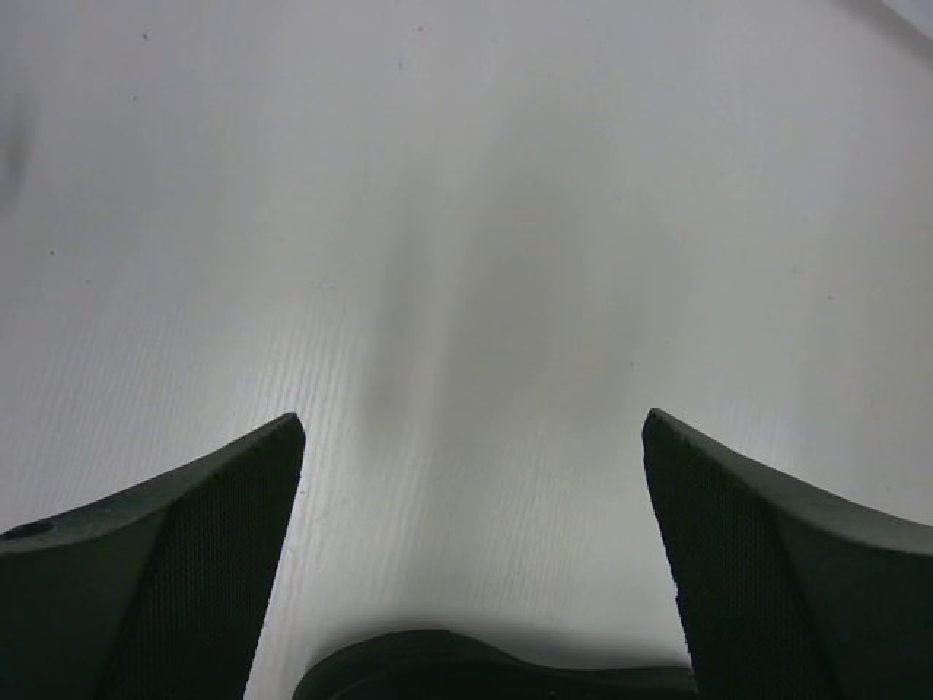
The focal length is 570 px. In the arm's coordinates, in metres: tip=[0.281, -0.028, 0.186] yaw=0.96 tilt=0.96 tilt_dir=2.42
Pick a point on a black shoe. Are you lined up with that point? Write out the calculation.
Black shoe: pixel (432, 664)
Going straight down, the gripper lands at: (425, 407)
Offset right in the image ≈ 0.001 m
Offset up in the image ≈ -0.132 m
Image right, in the arm's axes = (cos(yaw), sin(yaw)) = (cos(0.96), sin(0.96)) = (0.574, 0.819)
Image up, in the arm's axes = (-sin(yaw), cos(yaw)) = (-0.819, 0.574)
Move = offset right · image right + offset up · image up = 0.001 · (0.574, 0.819) + (-0.132) · (-0.819, 0.574) = (0.109, -0.075) m
Target = tip + move = (0.281, -0.028) + (0.109, -0.075) = (0.390, -0.103) m
Length of the move = √(0.109² + (-0.075)²) = 0.132 m
Lined up (within 0.02 m)? 0.132 ≥ 0.02, so no
